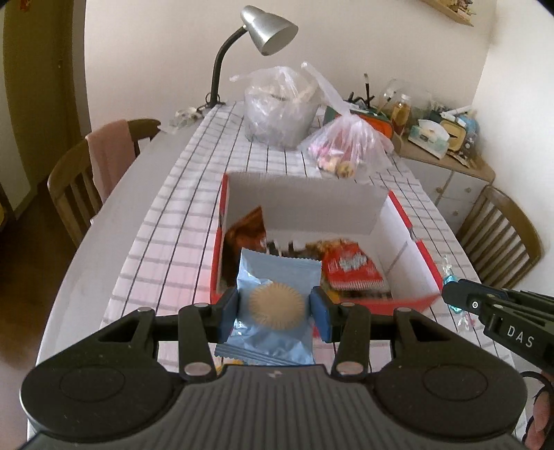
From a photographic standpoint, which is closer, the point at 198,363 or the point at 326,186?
the point at 198,363

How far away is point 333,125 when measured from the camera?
575 millimetres

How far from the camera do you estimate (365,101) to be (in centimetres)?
68.2

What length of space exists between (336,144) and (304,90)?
0.186m

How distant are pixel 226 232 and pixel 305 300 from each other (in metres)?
0.214

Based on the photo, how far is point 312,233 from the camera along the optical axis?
453 mm

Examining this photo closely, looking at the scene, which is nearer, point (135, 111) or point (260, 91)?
point (260, 91)

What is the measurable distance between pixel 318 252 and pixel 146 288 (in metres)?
0.256

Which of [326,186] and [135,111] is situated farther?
[135,111]

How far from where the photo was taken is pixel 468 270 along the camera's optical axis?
43.9cm

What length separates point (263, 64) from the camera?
0.841 meters

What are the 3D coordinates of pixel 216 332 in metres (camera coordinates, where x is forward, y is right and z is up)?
(0.095, -0.023, -0.040)

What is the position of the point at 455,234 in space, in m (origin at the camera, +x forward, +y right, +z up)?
(1.057, 0.896, -0.022)

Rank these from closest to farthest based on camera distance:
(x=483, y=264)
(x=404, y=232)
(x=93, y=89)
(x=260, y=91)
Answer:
(x=404, y=232) → (x=260, y=91) → (x=93, y=89) → (x=483, y=264)

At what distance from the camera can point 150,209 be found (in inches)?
17.11

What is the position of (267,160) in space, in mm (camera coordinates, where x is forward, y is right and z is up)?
(629, -16, 174)

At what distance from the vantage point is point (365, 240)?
45.9 cm

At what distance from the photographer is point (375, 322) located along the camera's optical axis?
0.091 metres

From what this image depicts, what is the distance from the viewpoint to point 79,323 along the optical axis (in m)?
0.258

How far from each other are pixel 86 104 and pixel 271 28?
2.258 meters

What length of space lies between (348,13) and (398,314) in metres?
1.077

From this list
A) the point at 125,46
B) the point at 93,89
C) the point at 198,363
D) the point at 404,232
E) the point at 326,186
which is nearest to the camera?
the point at 198,363

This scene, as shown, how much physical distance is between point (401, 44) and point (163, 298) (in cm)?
118.3
